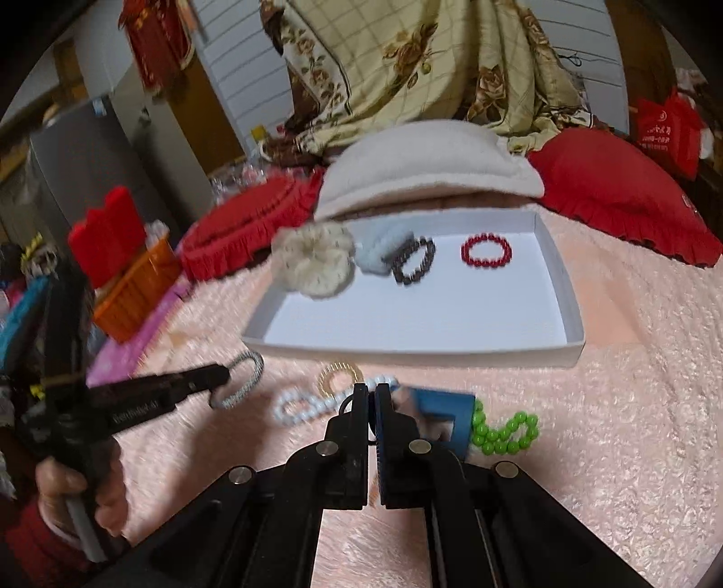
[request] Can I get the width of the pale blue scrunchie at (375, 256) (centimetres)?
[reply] 4.0 centimetres
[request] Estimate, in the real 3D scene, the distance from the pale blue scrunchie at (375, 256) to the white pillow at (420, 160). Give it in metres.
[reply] 0.195 metres
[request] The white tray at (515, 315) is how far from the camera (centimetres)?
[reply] 23.6 centimetres
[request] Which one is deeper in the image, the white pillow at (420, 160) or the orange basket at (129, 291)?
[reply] the orange basket
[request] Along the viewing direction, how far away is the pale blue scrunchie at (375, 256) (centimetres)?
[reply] 30.9 centimetres
